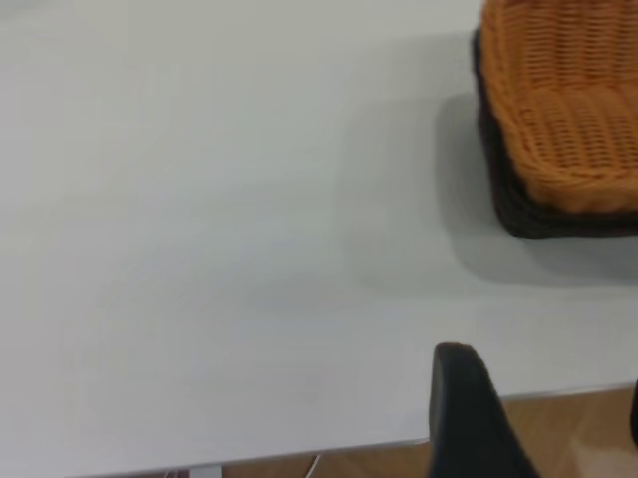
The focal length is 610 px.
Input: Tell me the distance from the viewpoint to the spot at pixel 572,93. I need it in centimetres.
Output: The spot at pixel 572,93 sits about 55.1 centimetres away.
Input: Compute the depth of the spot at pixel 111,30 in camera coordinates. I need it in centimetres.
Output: That's 62.1 centimetres.
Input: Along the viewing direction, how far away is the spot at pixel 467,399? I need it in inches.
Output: Its depth is about 4.0 inches.
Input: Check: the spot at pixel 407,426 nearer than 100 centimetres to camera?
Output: yes
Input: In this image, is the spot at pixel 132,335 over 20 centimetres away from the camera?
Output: yes
